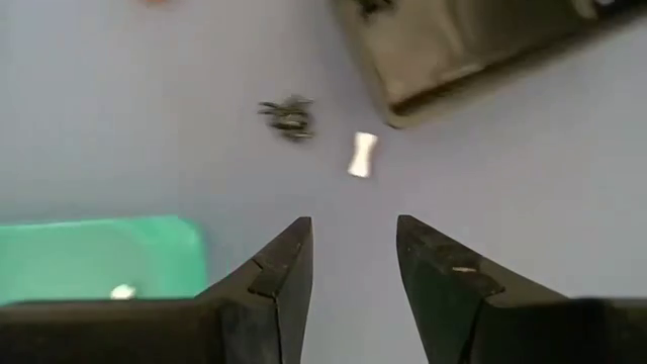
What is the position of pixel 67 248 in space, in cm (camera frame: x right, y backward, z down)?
(-15.2, -19.5, 4.0)

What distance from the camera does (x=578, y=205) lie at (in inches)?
7.43

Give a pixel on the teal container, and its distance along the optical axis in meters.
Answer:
[91, 257], 0.195 meters

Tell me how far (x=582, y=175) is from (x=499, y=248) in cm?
6.3

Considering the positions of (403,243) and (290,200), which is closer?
(403,243)

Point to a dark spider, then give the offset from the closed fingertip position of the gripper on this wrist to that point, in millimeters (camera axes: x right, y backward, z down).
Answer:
(288, 115), offset (-30, -81, -56)

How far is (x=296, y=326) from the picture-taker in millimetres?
79

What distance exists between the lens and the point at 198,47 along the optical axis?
0.635 feet

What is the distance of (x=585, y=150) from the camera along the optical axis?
0.617ft

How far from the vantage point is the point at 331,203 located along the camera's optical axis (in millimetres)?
192

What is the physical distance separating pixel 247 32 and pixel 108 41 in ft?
0.274

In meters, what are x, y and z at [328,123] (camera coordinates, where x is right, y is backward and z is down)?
(0.004, -0.192, -0.034)

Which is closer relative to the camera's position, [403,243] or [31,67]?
[403,243]

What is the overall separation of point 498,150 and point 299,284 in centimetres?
15.9

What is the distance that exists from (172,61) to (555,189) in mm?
236

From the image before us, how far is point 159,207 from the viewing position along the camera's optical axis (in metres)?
0.195

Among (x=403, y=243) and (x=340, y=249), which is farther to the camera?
(x=340, y=249)

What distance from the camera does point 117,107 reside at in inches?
7.69

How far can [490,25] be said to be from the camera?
0.611 ft
